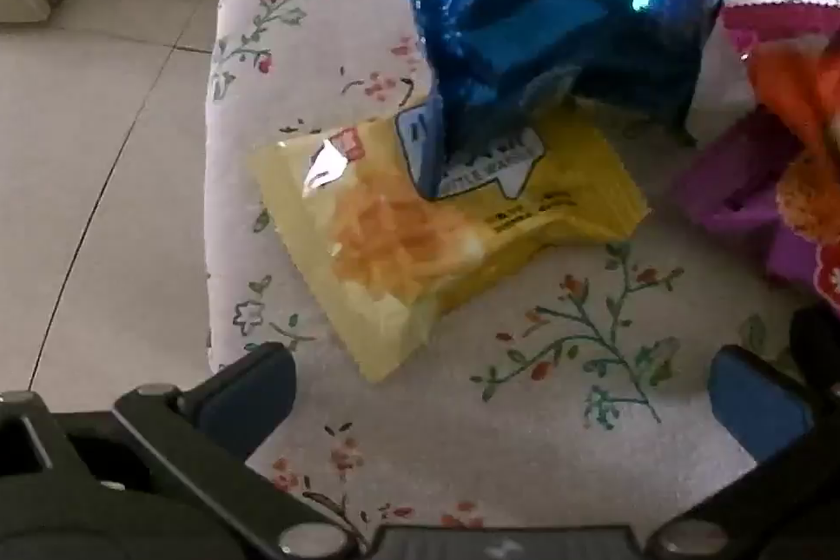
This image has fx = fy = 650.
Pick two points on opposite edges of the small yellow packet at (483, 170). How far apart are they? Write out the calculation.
Real size ≈ 8.1 cm
Endpoints: (303, 274), (582, 114)
Size in pixels = √((582 − 303)² + (274 − 114)²) = 322 px
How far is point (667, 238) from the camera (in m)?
0.166
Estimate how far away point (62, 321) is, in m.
0.454
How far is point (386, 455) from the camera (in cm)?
14.5
